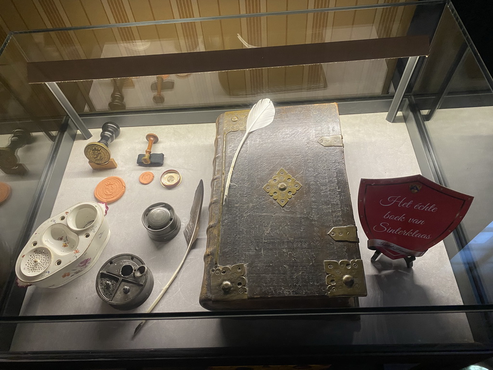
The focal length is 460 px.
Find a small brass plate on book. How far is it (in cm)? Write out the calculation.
Location: (345, 278)
Opposite edges: (323, 266), (366, 287)
Size in the image = √((366 - 323)² + (287 - 266)²) = 48 px
True size ≈ 7.3 cm
Depth = focal length · true size / size in the image = 460 · 7.3 / 48 = 70.0 cm
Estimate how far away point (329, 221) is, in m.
0.754
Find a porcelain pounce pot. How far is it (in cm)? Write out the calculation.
Location: (64, 246)
Opposite edges: (21, 283), (105, 211)
Size in the image = √((105 - 21)² + (283 - 211)²) = 111 px
True size ≈ 19.3 cm
Depth = focal length · true size / size in the image = 460 · 19.3 / 111 = 80.0 cm
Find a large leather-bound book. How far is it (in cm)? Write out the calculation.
Location: (281, 216)
Opposite edges: (278, 307), (286, 107)
Size in the image = √((286 - 278)² + (307 - 107)²) = 200 px
True size ≈ 33.3 cm
Depth = focal length · true size / size in the image = 460 · 33.3 / 200 = 76.6 cm
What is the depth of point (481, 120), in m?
0.819
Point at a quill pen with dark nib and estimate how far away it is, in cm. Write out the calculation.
Location: (188, 238)
Opposite edges: (135, 334), (203, 183)
Size in the image = √((203 - 135)² + (334 - 183)²) = 166 px
True size ≈ 29.8 cm
Depth = focal length · true size / size in the image = 460 · 29.8 / 166 = 82.6 cm
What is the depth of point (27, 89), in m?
0.901
